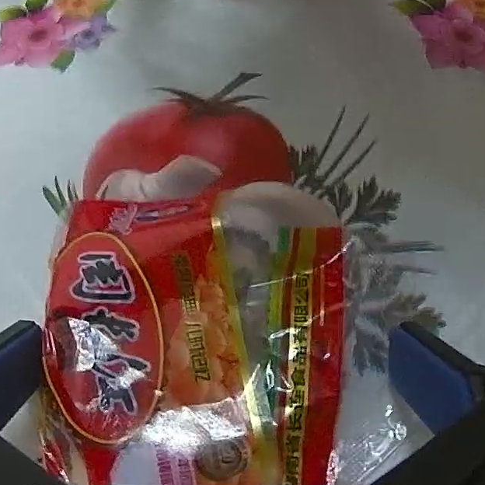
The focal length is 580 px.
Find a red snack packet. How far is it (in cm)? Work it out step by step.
Pixel: (191, 346)
Edge pixels: (43, 350), (342, 350)
Apparent size = 342 - 43 = 299 px
Physical size ~ 7.2 cm
Depth = focal length * physical size / apparent size = 580 * 7.2 / 299 = 14.0 cm
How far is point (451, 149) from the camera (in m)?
0.186
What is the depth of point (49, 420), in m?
0.131
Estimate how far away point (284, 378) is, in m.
0.130
